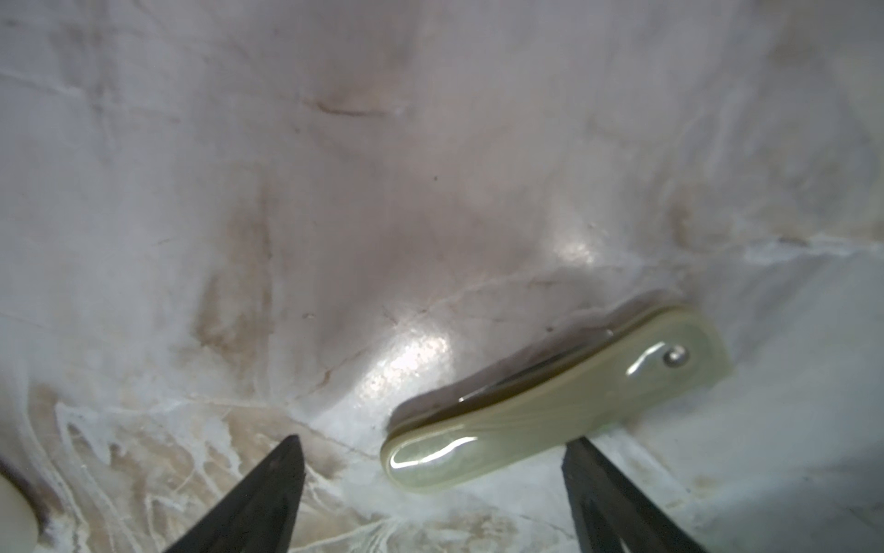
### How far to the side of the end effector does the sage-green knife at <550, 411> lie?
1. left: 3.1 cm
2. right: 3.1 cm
2

